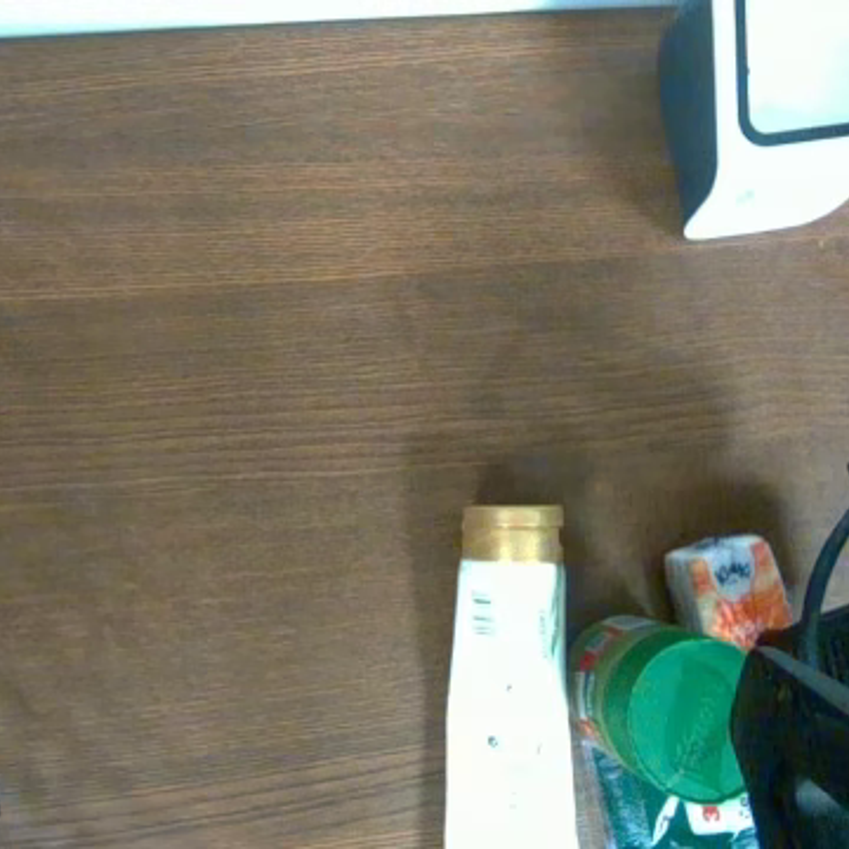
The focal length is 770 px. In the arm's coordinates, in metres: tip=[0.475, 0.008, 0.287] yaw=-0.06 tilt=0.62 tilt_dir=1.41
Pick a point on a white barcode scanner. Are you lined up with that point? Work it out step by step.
White barcode scanner: pixel (769, 62)
Going straight down, the gripper lands at: (318, 584)
Gap right in the image ≈ 0.208 m
Gap up in the image ≈ 0.245 m
Image right, in the arm's axes = (cos(yaw), sin(yaw)) = (cos(-0.06), sin(-0.06)) = (0.998, -0.060)
Image up, in the arm's axes = (-sin(yaw), cos(yaw)) = (0.060, 0.998)
Move = gap right × image right + gap up × image up = 0.208 × (0.998, -0.060) + 0.245 × (0.060, 0.998) = (0.222, 0.232) m
New position = tip + move = (0.475, 0.008) + (0.222, 0.232) = (0.697, 0.240) m
Distance to move = √(0.222² + 0.232²) = 0.321 m
Lined up (within 0.02 m)? 0.321 ≥ 0.02, so no
